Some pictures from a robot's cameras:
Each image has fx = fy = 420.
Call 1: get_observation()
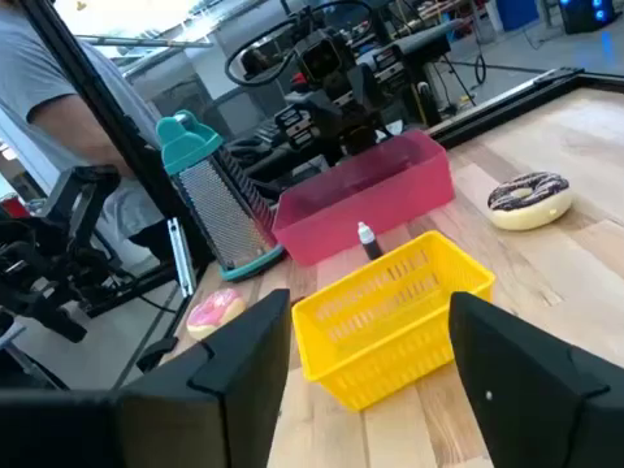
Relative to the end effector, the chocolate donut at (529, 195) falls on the right.
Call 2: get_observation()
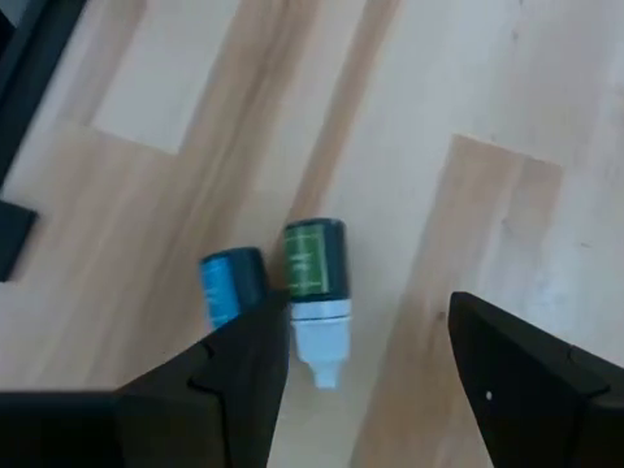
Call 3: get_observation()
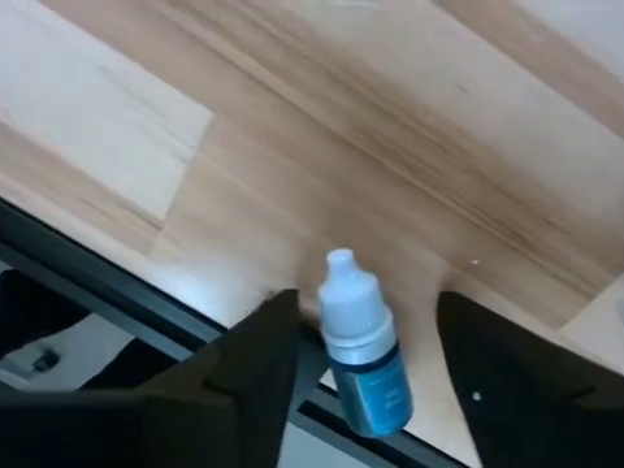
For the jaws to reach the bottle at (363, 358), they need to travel 0.00 meters to the left, 0.00 meters down and 0.02 meters back.
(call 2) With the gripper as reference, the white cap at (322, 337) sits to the left.
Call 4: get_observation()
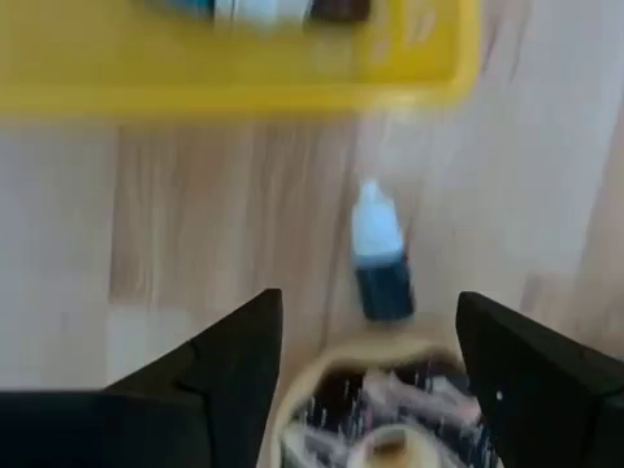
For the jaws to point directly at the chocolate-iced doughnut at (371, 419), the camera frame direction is down.
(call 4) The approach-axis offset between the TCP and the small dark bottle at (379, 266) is 0.04 meters.
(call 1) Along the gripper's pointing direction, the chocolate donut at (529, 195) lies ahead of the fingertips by 0.32 meters.
